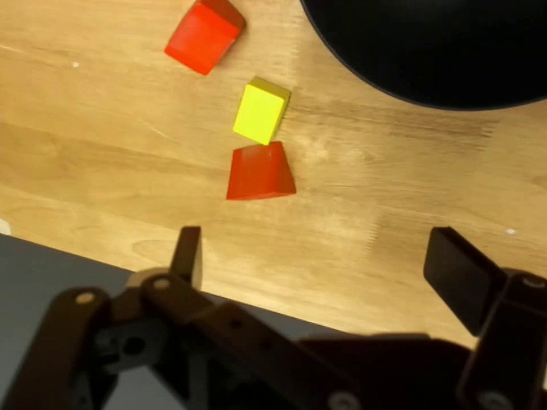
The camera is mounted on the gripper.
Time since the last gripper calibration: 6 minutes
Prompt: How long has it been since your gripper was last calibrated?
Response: 6 minutes

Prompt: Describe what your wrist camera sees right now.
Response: A light wooden table holds a few small coloured blocks, two red and one yellow, near the upper left and centre. Part of a round black object shows at the top right, and the dark gripper fingers reach in from the bottom. A grey surface is visible beyond the table edge at the lower left.

Prompt: Can you tell if the yellow block at x=260, y=113 is more than 0.2 m away from the camera? (yes/no)
Response: yes

Prompt: please estimate depth for the point at x=323, y=127
Measure in metres.
Response: The camera is 0.300 m from the point at x=323, y=127.

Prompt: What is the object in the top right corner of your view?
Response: A round black dish or pan, partly visible

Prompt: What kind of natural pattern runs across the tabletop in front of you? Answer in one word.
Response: Woodgrain

Prompt: what is distance of the point at x=65, y=340 to the camera
Measure in metres.
Response: Roughly 0.087 m.

